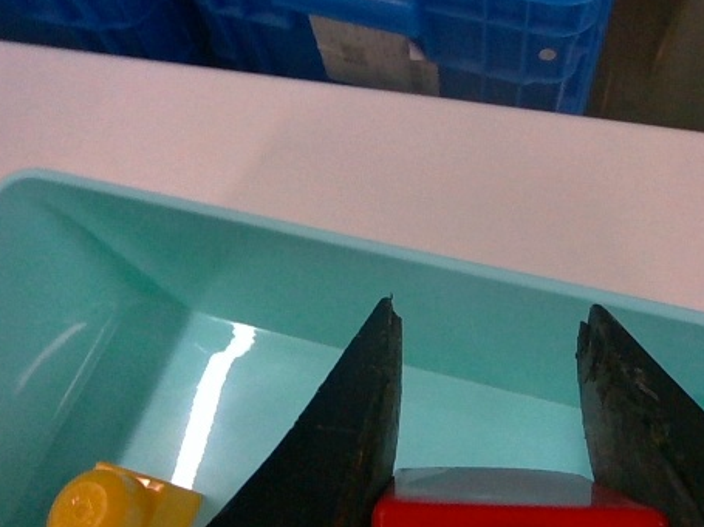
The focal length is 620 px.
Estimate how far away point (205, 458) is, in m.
0.262
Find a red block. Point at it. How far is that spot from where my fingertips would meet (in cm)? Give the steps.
Where the fingertips would meet: at (487, 320), depth ≈ 10.1 cm
Red block: at (523, 513), depth ≈ 6.7 cm
Forward = object depth − fingertip depth = 6.7 − 10.1 = -3.4 cm
Right of the fingertips ≈ 0.1 cm
Down from the fingertips ≈ 1.3 cm
Straight-line distance = √(forward² + right² + down²) = √((-3.4)² + 0.1² + 1.3²) = 3.6 cm
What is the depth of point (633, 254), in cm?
31.6
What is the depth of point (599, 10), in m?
0.375
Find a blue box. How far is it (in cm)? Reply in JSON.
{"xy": [393, 252], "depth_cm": 19.8}
